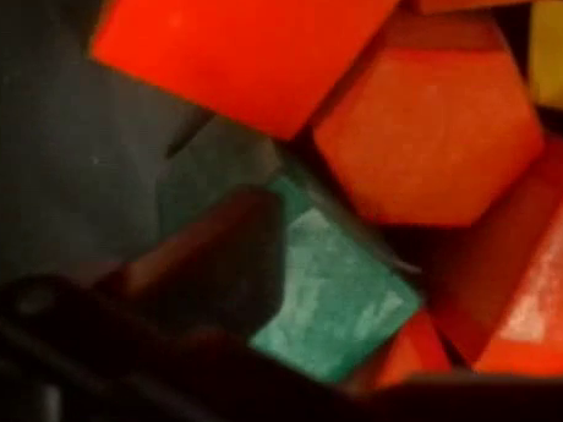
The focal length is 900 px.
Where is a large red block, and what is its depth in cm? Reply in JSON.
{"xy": [425, 124], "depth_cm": 15.9}
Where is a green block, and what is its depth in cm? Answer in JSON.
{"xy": [349, 305], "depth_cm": 16.5}
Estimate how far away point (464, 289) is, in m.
0.17
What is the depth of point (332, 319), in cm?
16.5
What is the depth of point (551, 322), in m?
0.16
